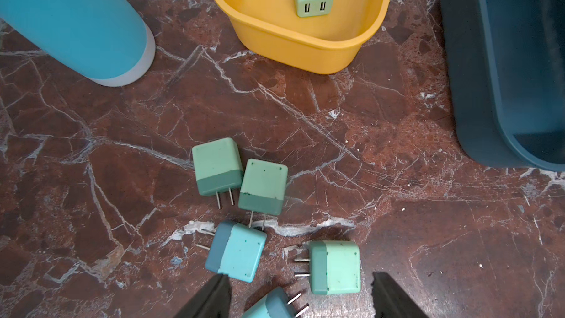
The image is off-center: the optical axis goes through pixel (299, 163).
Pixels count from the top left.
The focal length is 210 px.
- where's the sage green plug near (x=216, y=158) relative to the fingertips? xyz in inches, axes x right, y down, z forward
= (-3.1, -2.2, 4.2)
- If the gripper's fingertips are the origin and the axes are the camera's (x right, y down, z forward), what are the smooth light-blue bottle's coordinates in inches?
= (-6.9, -6.3, 2.7)
